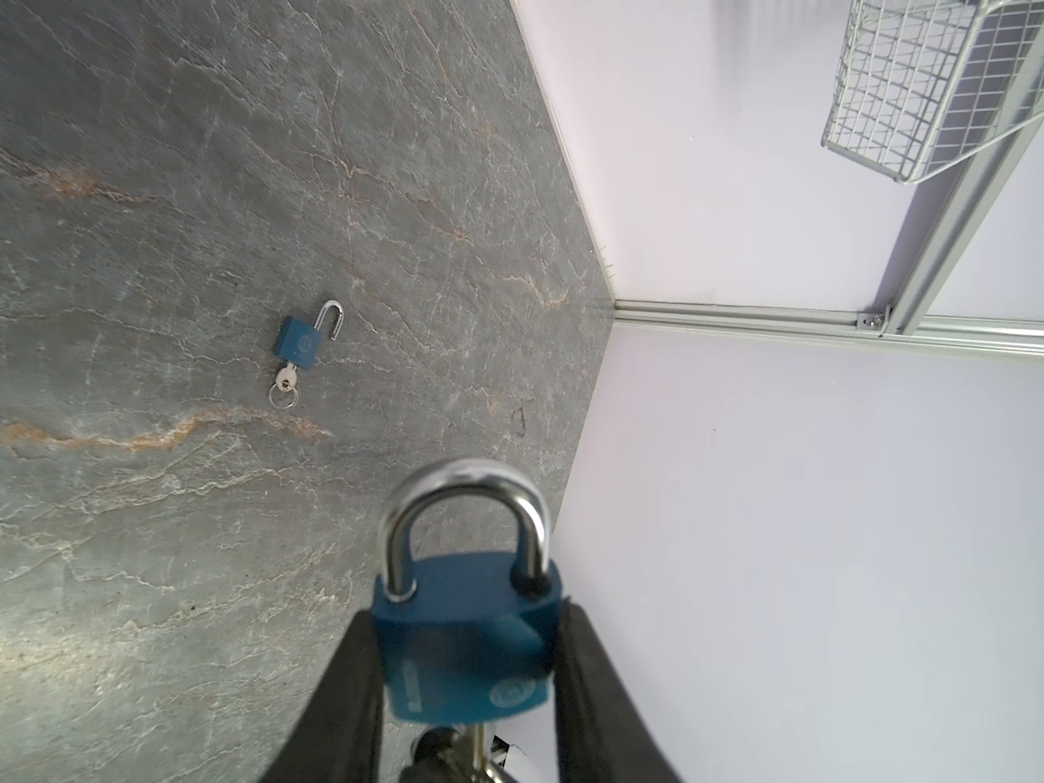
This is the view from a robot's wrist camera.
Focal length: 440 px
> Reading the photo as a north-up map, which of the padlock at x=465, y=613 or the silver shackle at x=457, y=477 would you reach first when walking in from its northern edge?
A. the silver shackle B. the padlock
A. the silver shackle
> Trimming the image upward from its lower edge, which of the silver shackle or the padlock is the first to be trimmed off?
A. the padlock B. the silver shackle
A. the padlock
